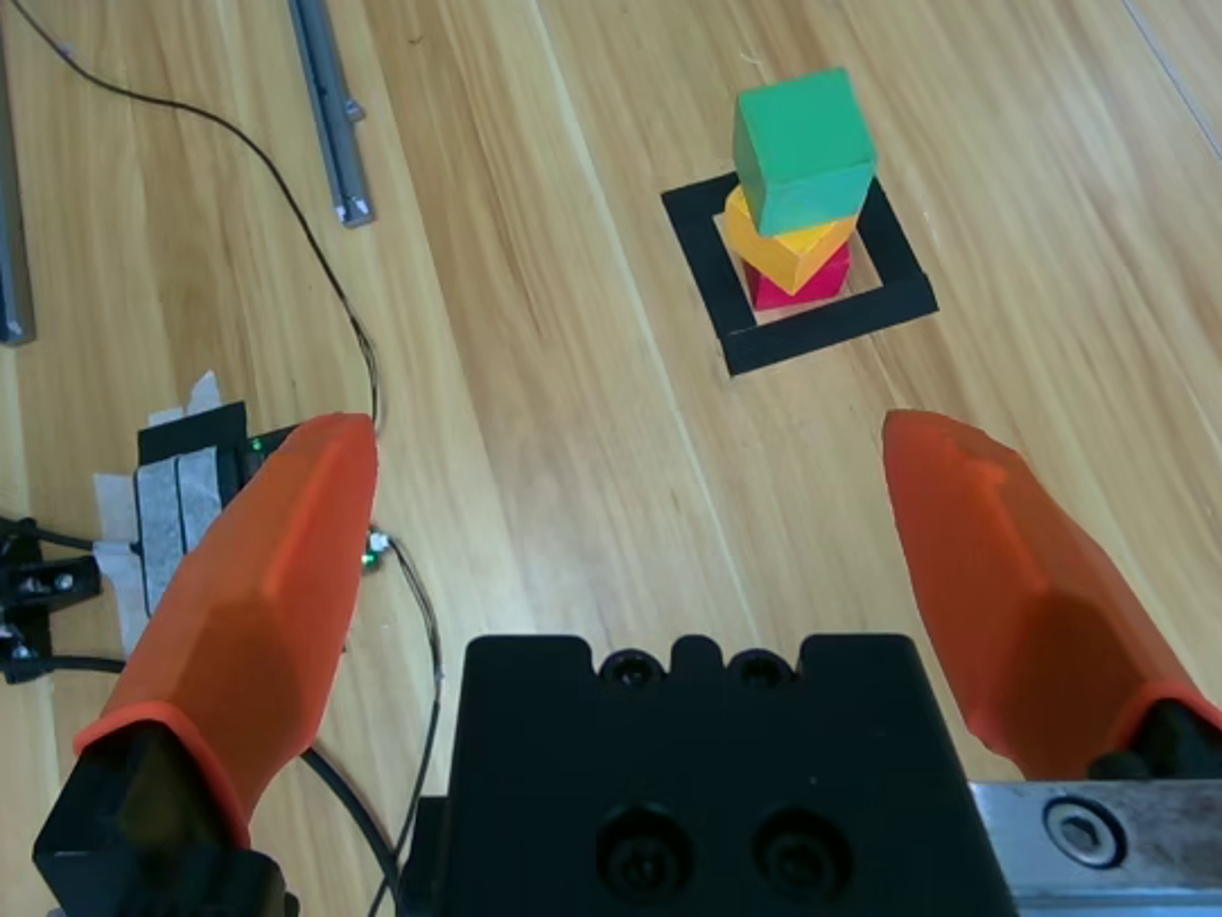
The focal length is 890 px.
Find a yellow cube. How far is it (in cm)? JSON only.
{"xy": [789, 256], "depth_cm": 34.5}
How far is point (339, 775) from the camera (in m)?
0.380
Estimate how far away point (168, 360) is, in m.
0.445
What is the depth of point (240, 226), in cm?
46.3
